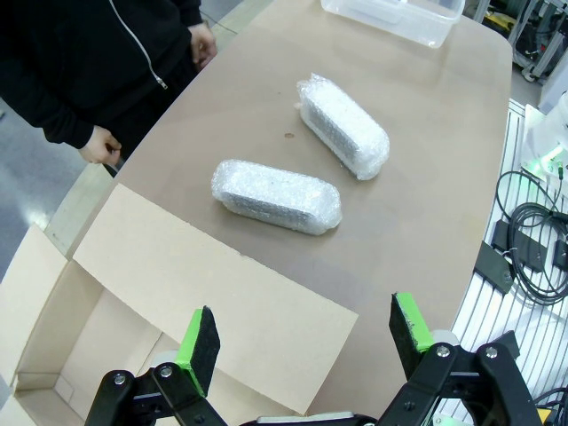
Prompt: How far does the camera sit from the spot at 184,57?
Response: 68.4 centimetres

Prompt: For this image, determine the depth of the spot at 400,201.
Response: 47.0 centimetres

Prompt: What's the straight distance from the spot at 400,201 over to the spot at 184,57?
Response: 59.3 centimetres

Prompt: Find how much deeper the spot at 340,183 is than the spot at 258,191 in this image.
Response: 8.1 centimetres

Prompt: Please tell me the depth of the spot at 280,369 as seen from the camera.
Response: 30.2 centimetres

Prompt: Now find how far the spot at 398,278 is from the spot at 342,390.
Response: 17.6 centimetres

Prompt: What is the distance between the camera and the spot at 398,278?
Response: 43.1 centimetres

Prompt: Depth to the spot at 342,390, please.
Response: 38.3 centimetres

